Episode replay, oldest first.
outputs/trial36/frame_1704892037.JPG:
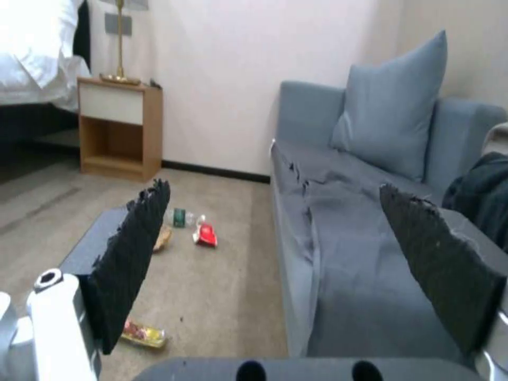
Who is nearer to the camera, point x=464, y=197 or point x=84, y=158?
point x=464, y=197
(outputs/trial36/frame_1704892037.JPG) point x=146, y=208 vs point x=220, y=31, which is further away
point x=220, y=31
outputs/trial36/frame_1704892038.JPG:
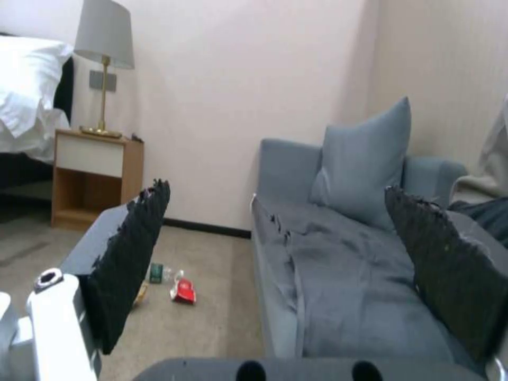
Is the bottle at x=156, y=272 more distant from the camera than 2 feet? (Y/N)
Y
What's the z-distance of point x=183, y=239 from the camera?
6 feet
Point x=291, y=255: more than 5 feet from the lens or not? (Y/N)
N
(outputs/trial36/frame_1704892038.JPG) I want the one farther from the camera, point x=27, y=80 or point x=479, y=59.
point x=27, y=80
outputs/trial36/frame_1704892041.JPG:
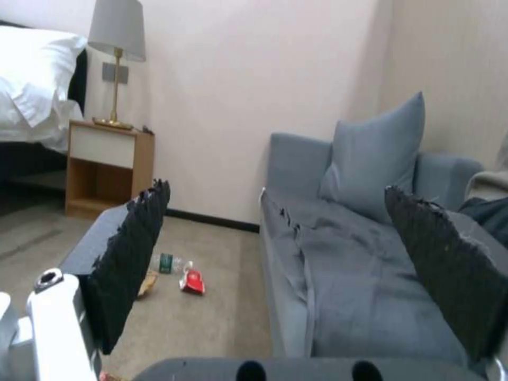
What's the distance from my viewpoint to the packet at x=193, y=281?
4 feet
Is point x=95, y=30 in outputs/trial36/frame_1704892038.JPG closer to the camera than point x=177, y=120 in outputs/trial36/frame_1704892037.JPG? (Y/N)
Y
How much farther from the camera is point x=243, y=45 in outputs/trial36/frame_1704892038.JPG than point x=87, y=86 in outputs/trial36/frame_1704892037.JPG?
1 foot
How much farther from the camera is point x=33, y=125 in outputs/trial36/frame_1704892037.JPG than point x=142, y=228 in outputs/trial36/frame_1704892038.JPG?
4 feet
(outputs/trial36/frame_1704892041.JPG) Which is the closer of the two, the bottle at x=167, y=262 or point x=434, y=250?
point x=434, y=250
